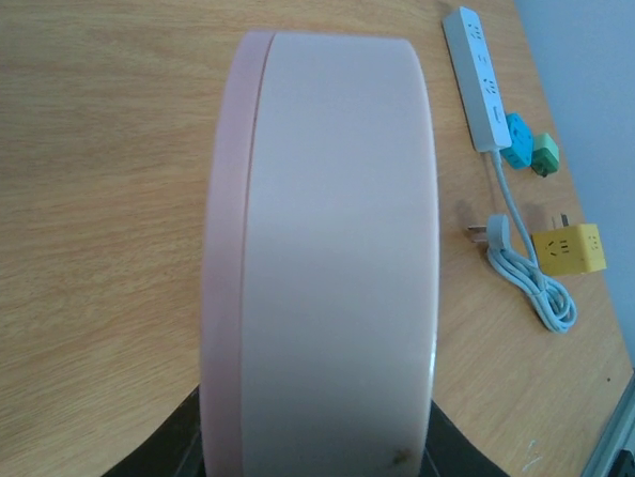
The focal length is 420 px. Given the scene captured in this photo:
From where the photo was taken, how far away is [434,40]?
1.623 ft

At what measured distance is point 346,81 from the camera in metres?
0.07

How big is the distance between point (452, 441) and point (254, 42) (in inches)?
2.93

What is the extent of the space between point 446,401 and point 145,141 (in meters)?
0.33

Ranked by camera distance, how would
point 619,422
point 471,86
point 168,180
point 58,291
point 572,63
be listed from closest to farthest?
point 58,291 → point 168,180 → point 471,86 → point 619,422 → point 572,63

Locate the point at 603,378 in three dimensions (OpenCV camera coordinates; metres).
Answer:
(0.410, 0.200, 0.606)

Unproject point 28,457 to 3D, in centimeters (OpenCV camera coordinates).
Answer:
(-13.1, 9.9, 18.4)

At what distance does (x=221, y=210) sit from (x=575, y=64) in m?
0.82

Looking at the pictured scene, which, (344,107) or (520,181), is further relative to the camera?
(520,181)

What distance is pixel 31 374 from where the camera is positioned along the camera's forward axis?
0.19 metres

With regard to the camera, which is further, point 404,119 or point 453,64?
point 453,64

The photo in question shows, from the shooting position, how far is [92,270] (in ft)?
0.71

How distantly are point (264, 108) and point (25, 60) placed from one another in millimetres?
225

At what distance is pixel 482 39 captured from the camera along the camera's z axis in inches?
20.17

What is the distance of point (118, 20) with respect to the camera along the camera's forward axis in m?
0.25

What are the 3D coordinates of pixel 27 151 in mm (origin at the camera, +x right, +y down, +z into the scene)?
(-149, -45, 208)

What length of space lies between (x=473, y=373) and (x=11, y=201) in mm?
397

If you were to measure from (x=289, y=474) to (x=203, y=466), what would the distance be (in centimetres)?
1.3

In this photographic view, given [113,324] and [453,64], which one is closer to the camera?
[113,324]

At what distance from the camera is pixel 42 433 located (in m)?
0.19

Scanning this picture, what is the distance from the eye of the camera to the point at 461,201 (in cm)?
45.8

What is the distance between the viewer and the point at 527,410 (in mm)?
461

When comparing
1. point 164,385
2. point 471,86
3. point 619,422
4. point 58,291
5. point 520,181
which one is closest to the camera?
point 58,291
